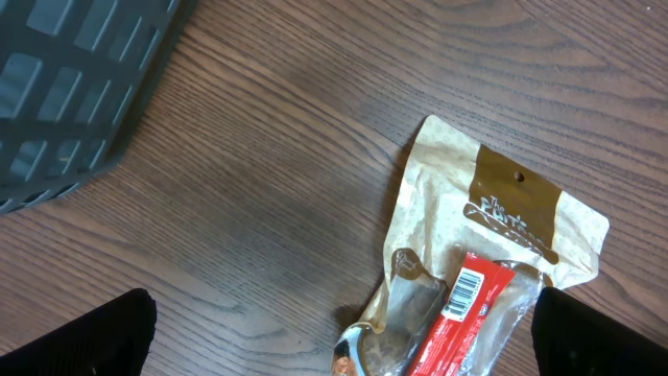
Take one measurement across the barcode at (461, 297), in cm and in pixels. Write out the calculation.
True size ≈ 3.2 cm
Edges: (452, 318), (474, 271)
Apparent size = √((474 − 452)² + (318 − 271)²) = 52 px
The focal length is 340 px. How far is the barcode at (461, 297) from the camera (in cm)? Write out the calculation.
Distance from the camera = focal length × true size / apparent size = 340 × 3.2 / 52 = 20.9 cm
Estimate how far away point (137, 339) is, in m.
0.084
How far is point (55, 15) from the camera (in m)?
0.124
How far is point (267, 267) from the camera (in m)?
0.255
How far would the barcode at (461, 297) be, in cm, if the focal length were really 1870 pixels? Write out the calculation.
Distance from the camera = focal length × true size / apparent size = 1870 × 3.2 / 52 = 115.1 cm
